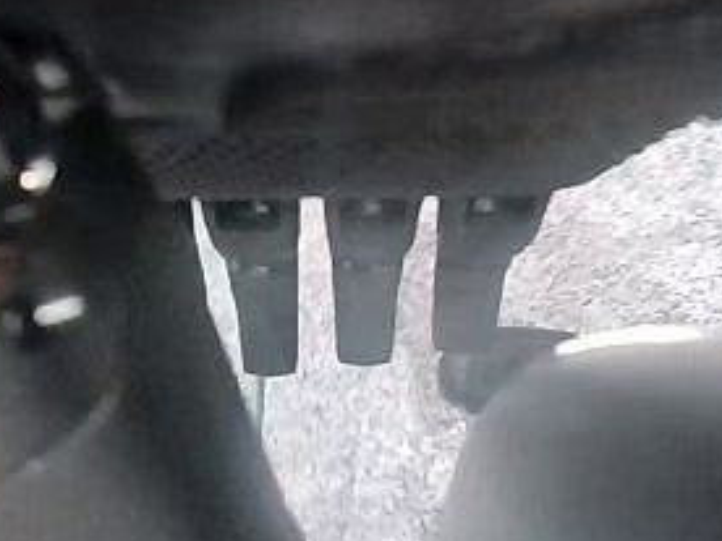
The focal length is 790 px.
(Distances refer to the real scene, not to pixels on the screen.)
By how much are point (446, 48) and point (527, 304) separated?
57.4cm

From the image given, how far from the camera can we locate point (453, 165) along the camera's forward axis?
0.076m

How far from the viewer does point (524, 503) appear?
4.43 inches

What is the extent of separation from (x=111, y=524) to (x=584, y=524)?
0.066 m

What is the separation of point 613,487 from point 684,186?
531 mm

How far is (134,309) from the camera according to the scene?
0.063m

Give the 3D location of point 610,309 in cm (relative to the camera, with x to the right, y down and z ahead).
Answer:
(18.4, 3.1, 61.2)

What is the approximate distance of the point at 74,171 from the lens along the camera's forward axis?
6.1cm

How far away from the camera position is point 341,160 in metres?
0.073

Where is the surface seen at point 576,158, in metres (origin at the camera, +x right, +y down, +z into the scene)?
(0.019, -0.010, 0.076)

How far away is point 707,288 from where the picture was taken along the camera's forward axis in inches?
23.63

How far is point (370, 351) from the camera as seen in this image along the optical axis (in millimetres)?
116

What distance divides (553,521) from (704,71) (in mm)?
70

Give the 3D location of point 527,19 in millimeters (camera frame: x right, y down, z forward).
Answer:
(11, -17, 61)

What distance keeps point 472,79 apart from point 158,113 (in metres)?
0.025

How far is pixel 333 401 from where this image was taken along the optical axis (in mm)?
643

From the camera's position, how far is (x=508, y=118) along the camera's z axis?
2.77 inches

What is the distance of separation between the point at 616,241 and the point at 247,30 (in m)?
0.586
